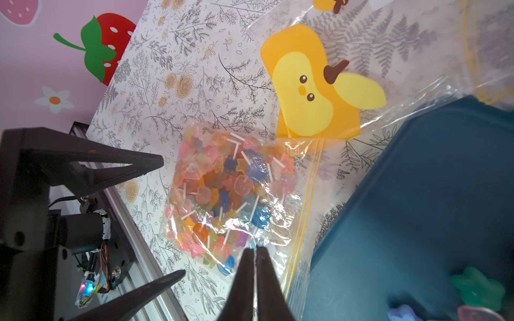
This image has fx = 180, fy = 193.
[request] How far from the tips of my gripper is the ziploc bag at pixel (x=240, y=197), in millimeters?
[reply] 127
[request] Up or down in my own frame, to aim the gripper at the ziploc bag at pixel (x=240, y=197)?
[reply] down
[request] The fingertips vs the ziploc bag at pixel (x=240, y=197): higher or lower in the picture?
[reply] lower
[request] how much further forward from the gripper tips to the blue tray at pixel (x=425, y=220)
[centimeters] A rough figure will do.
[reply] 5
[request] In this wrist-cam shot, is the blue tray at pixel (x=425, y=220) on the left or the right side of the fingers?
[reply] right
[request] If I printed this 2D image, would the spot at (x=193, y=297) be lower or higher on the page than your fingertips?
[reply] lower
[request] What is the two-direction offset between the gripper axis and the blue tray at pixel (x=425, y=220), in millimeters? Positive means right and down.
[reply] [139, 20]
